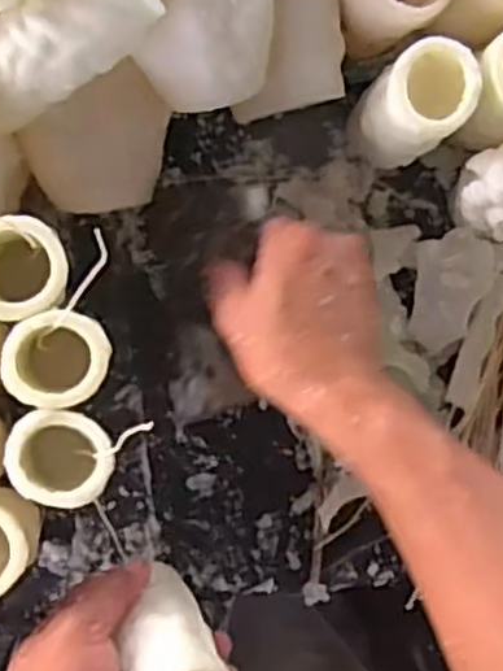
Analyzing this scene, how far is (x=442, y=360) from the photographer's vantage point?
57.0 cm

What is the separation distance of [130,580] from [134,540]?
6.9cm

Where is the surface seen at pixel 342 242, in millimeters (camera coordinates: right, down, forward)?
(49, -50, 466)

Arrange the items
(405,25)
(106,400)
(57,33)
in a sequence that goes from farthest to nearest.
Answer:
(106,400)
(405,25)
(57,33)

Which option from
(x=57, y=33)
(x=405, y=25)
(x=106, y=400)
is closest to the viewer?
(x=57, y=33)

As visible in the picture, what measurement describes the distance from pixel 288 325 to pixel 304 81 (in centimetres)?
16.1

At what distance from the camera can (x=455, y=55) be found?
0.467m

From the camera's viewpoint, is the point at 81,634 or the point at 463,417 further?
the point at 463,417

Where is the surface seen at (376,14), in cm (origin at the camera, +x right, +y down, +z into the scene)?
(7.1, -18.2, 49.4)

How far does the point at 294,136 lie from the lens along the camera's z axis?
56.3 cm

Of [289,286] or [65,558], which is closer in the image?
[289,286]

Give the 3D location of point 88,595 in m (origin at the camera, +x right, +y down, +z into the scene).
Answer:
(-0.083, 0.133, 0.458)

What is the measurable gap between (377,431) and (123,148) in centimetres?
21.7

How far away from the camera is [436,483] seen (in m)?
0.400

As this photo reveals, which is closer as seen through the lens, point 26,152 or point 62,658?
point 62,658

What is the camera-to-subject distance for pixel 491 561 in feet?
1.249

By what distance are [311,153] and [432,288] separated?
116 mm

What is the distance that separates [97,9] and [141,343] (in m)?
0.211

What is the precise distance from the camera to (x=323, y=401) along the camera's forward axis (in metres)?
0.428

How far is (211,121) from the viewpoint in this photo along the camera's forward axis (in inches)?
22.06

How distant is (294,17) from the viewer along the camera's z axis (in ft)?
1.626

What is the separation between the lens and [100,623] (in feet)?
1.480

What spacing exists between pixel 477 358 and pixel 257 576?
0.196 meters
